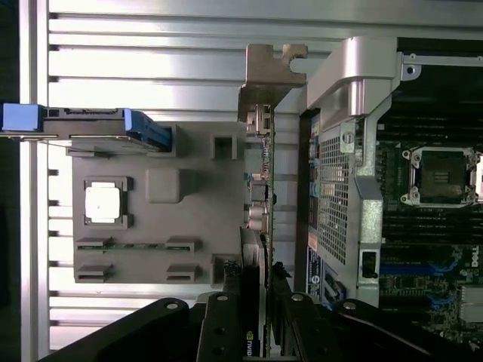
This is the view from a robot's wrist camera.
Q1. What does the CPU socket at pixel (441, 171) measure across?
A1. 8 centimeters

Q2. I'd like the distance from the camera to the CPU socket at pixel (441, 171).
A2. 37 centimeters

